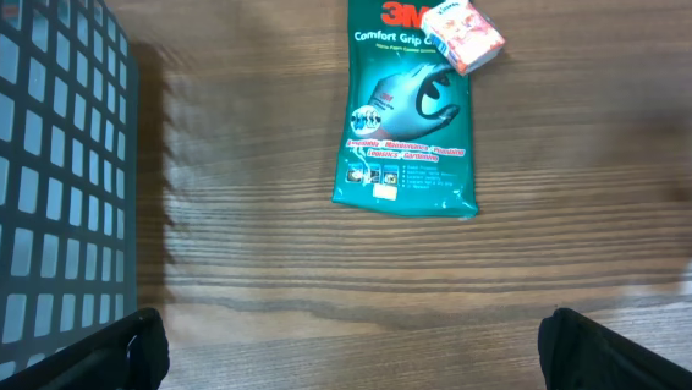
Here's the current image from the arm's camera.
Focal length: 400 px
### Okay, the surface at (257, 26) versus the surface at (437, 256): which one's closer to the camera?
the surface at (437, 256)

### distance the surface at (203, 239) and the surface at (257, 26)
Use inches.
9.6 in

### How far does the camera sit from the surface at (306, 18)? Use inches.
17.6 in

### What's the camera depth reading for the surface at (203, 239)? Use inches.
15.6 in

### what is distance of the surface at (31, 291) to the camera
Use inches.
9.1 in

